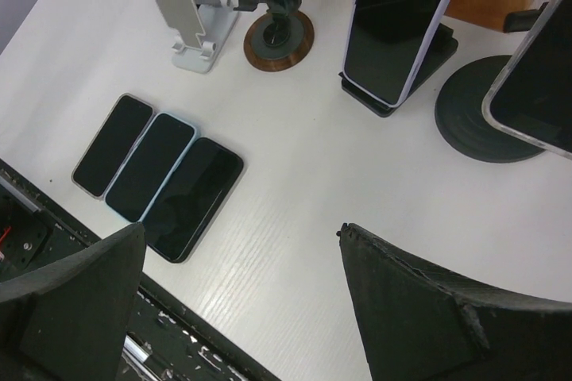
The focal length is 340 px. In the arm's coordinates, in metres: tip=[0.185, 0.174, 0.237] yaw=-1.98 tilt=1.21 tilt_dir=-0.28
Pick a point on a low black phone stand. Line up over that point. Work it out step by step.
Low black phone stand: pixel (442, 49)
Spot straight below the gripper: (314, 269)
Error right in the picture ≈ 0.152 m
Error up in the picture ≈ 0.230 m
Picture right, in the arm's axes = (cos(yaw), sin(yaw)) = (cos(-1.98), sin(-1.98)) = (-0.398, -0.917)
Picture up, in the arm's axes = (-sin(yaw), cos(yaw)) = (0.917, -0.398)
Move = error right × picture right + error up × picture up = 0.152 × (-0.398, -0.917) + 0.230 × (0.917, -0.398) = (0.150, -0.231) m
New position = tip + move = (0.185, 0.174) + (0.150, -0.231) = (0.335, -0.057) m
Distance to move = √(0.150² + (-0.231)²) = 0.275 m
Lined up before moving (within 0.02 m)? 0.275 ≥ 0.02, so no
